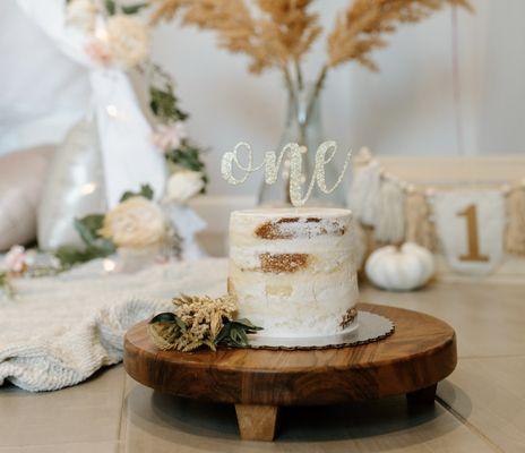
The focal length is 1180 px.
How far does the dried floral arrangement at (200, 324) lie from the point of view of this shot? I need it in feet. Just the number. 3.4
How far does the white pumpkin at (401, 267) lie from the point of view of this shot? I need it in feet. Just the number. 5.9
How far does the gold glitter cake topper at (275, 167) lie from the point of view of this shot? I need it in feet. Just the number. 3.7
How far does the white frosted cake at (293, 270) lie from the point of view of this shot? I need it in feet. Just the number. 3.5
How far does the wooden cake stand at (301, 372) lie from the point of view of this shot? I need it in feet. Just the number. 3.2
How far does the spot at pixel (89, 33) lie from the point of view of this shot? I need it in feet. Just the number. 6.3
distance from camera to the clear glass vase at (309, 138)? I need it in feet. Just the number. 6.4
